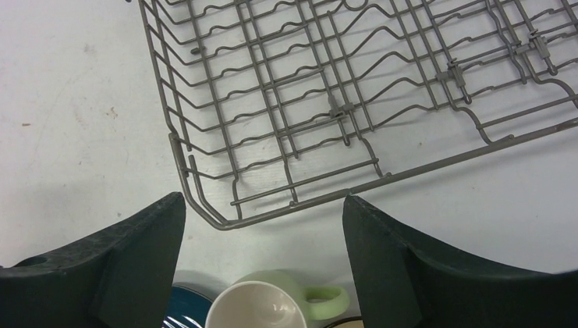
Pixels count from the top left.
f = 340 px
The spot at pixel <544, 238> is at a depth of 34 centimeters.
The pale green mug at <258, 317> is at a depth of 30 centimeters.
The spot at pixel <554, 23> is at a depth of 36 centimeters.
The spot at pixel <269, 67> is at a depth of 39 centimeters.
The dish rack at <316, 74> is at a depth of 39 centimeters.
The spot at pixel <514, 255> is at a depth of 34 centimeters.
